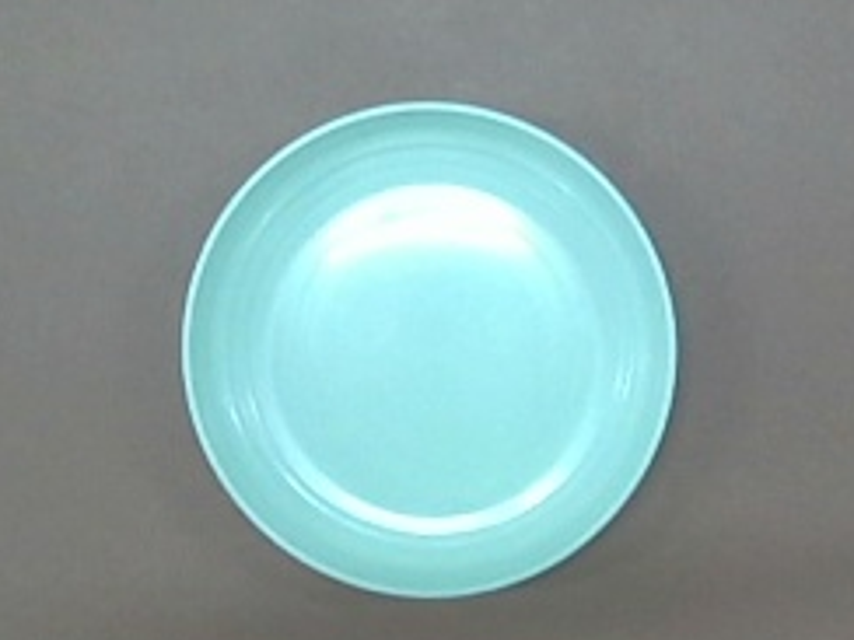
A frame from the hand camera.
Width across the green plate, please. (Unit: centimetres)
19.7 cm.
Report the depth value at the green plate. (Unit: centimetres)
56.2 cm.
